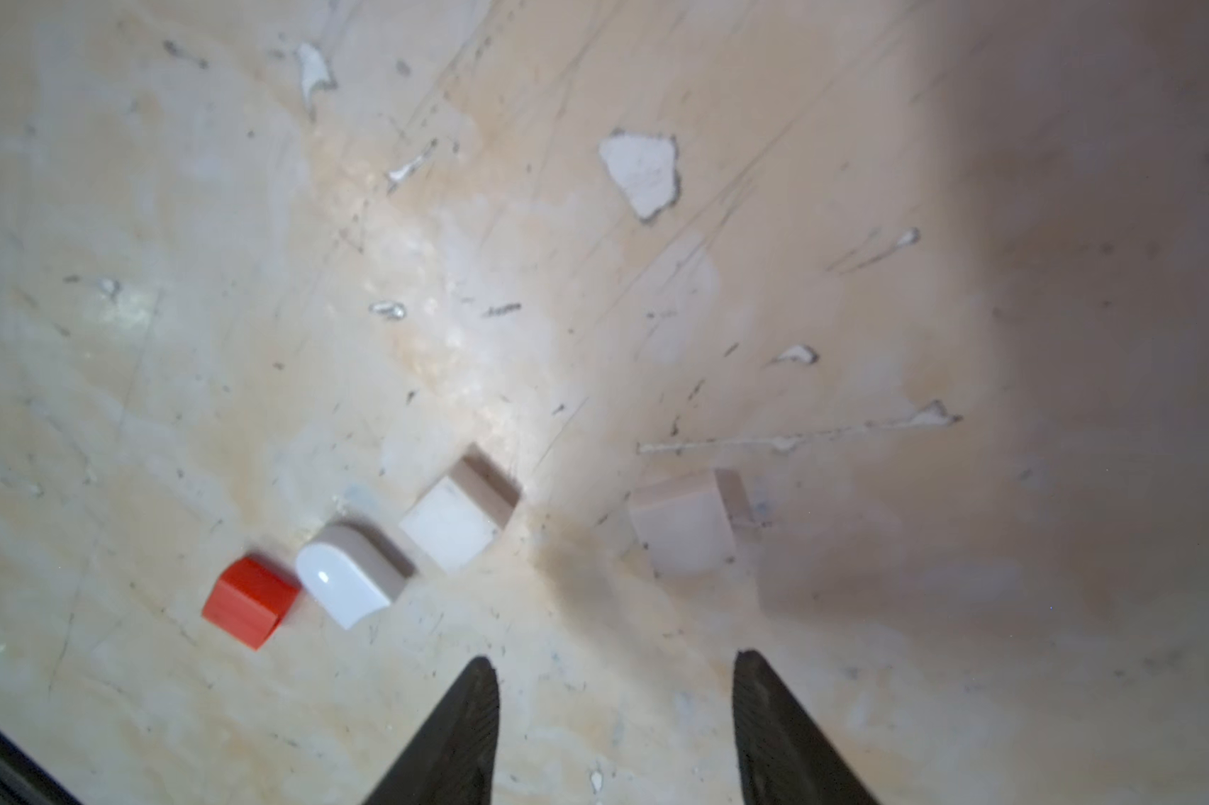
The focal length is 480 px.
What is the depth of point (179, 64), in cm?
7.9
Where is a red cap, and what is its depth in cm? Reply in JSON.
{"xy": [249, 599], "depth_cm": 11.4}
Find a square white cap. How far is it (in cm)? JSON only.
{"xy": [453, 533], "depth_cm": 9.9}
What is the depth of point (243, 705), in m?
0.141
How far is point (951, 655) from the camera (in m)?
0.106
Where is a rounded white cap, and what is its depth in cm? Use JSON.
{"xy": [347, 582], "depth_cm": 10.8}
